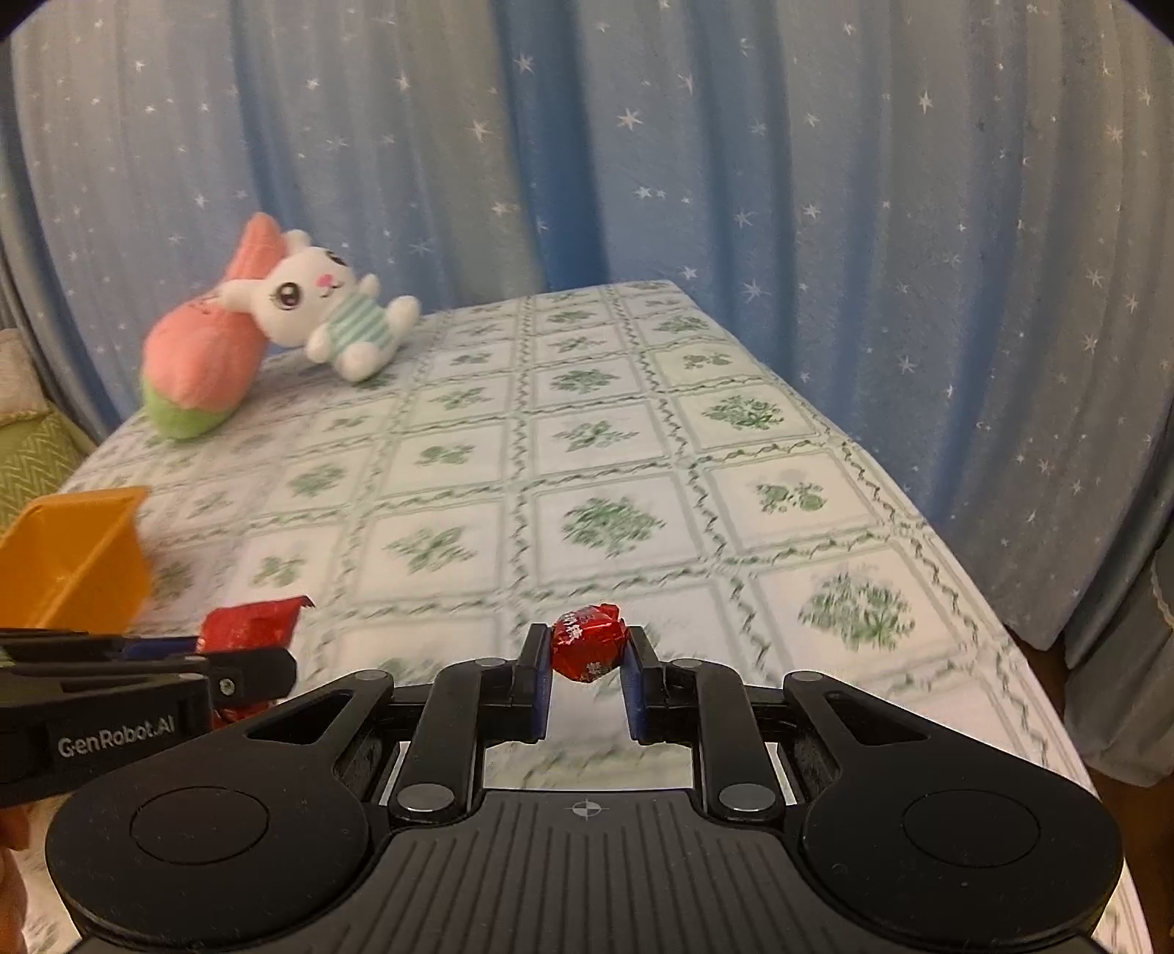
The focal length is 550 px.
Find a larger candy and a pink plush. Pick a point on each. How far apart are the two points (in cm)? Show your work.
Larger candy: pixel (588, 637), depth ~ 13.1 cm
Pink plush: pixel (202, 352), depth ~ 40.2 cm
Gap in the image plane ~ 39.7 cm
Depth gap = 40.2 - 13.1 = 27.1 cm
Total distance = sqrt(gap in the image plane**2 + depth gap**2) = sqrt(39.7**2 + 27.1**2) = 48.1 cm
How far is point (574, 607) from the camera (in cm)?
25.2
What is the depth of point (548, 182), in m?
0.632
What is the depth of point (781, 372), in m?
0.765
